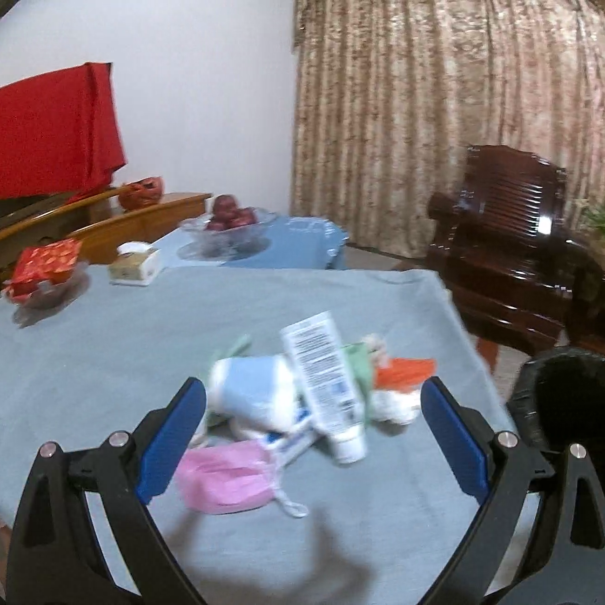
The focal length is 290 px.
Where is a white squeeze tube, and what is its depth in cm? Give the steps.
Location: (326, 386)
Endpoints: (305, 399), (355, 381)
Size in pixels = sqrt((355 - 305)^2 + (399 - 381)^2) = 53 px
Physical size ≈ 4.7 cm
Distance = focal length * physical size / size in pixels = 290 * 4.7 / 53 = 25.7 cm
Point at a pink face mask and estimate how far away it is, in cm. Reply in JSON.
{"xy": [224, 480], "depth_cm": 18.2}
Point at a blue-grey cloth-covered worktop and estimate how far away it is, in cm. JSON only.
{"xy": [103, 373], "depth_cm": 31.3}
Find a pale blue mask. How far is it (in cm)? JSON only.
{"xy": [256, 386], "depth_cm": 22.9}
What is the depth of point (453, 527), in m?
0.161
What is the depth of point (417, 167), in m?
1.885
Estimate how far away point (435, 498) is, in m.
0.190
